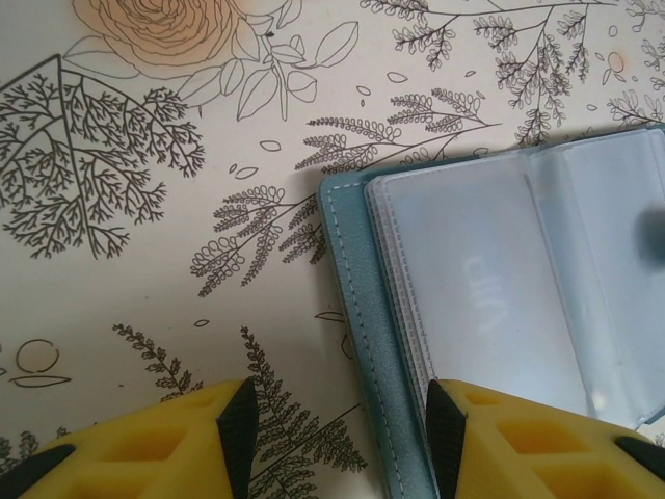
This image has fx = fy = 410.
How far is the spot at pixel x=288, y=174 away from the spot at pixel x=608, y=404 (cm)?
around 12.4 cm

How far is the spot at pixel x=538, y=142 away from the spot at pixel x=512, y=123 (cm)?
around 1.3 cm

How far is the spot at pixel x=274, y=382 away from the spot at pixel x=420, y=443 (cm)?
around 4.1 cm

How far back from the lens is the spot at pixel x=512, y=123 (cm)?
around 14.1 cm

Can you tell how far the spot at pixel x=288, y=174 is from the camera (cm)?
around 10.9 cm

